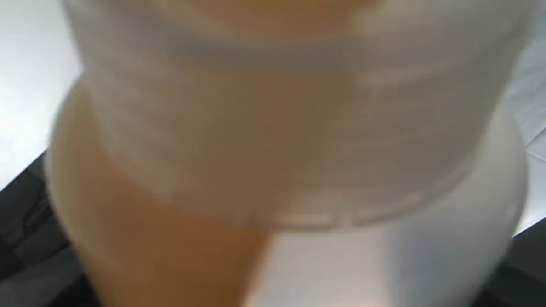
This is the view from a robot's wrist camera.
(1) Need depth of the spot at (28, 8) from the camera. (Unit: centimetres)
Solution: That's 30.3 cm.
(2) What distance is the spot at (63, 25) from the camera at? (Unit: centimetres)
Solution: The spot at (63, 25) sits about 34.8 cm away.
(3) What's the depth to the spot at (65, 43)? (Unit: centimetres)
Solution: 36.4 cm or so.
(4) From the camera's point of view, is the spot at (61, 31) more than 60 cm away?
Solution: no
